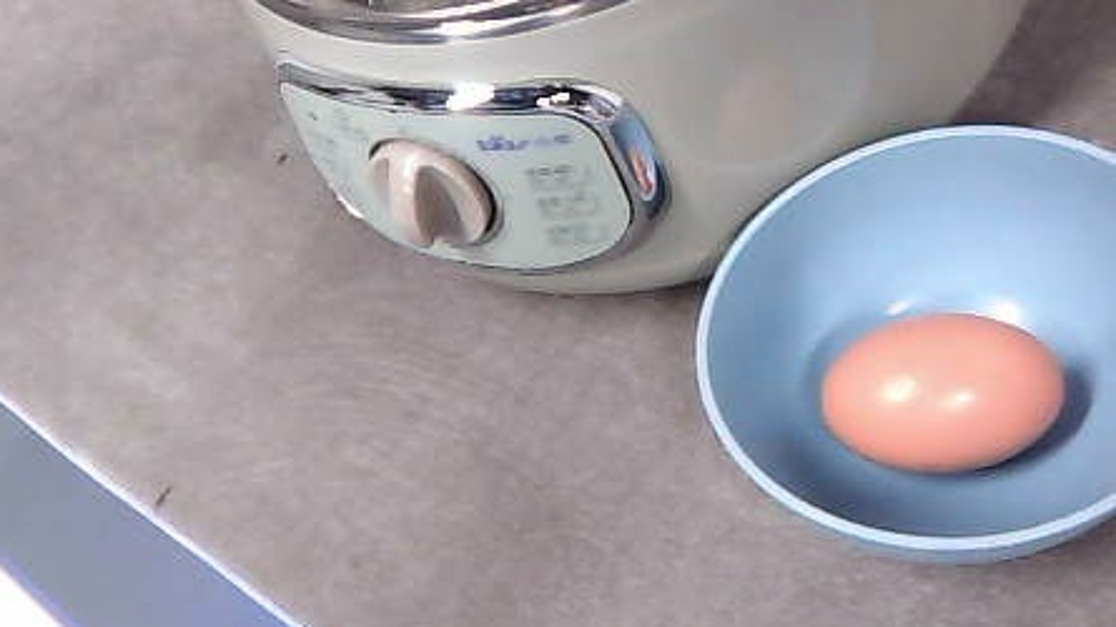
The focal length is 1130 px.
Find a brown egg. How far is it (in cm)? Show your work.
Position in the image: (944, 395)
Edge pixels: (942, 314), (942, 472)
Apparent size = 472 - 314 = 158 px
Actual size: about 4.2 cm
Distance from the camera = focal length * actual size / apparent size = 1130 * 4.2 / 158 = 30.0 cm
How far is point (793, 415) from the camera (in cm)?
32.6
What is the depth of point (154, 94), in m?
0.53
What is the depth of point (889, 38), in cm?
29.4
